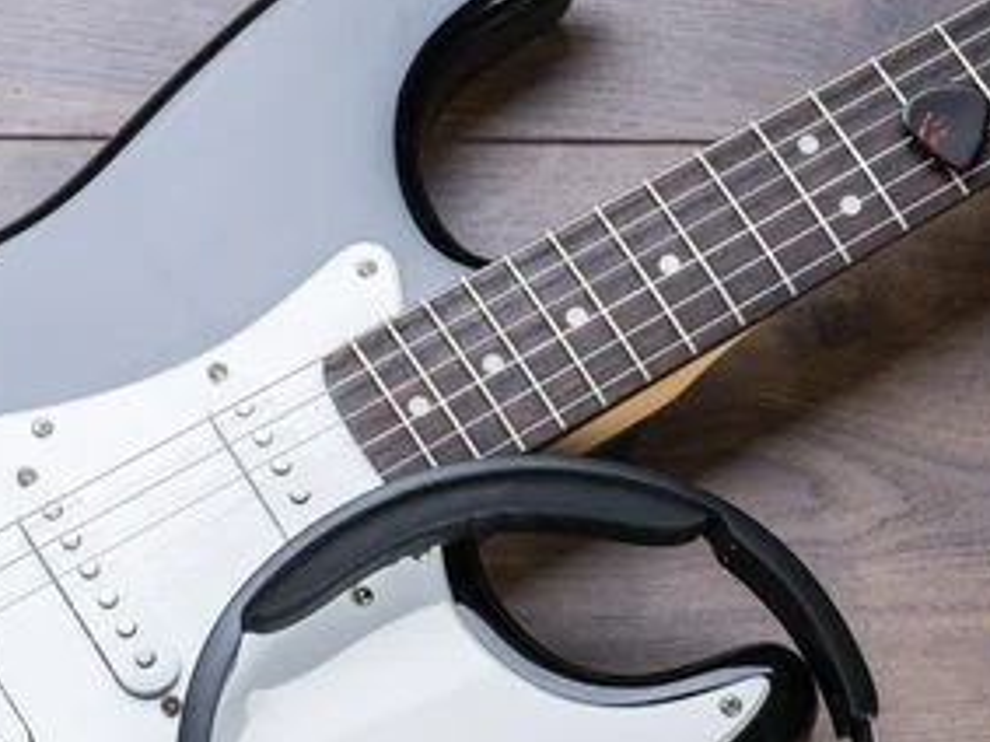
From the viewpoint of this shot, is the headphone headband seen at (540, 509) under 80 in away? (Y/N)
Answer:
Y
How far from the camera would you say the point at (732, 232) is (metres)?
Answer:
1.365 m.
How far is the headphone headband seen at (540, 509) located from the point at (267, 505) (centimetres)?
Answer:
About 10.6 cm apart.
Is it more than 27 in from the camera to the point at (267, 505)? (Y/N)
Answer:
Y
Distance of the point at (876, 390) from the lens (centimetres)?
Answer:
I'd say 144.3 cm.
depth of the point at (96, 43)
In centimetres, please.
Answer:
Close to 145.6 cm.
